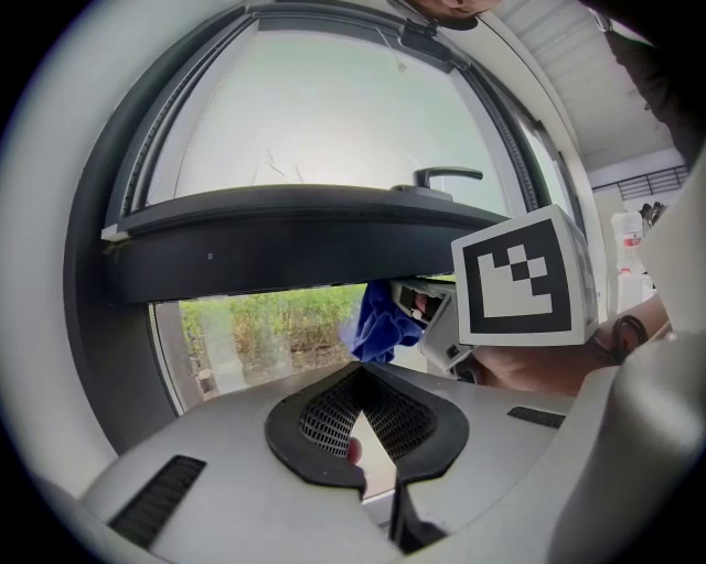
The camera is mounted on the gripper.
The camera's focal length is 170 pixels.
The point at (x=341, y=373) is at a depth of 8.7 centimetres.
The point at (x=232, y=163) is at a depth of 17.9 centimetres.
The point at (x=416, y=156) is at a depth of 27.4 centimetres.
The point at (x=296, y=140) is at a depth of 20.7 centimetres.
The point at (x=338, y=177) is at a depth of 22.6 centimetres.
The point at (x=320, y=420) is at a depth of 6.3 centimetres.
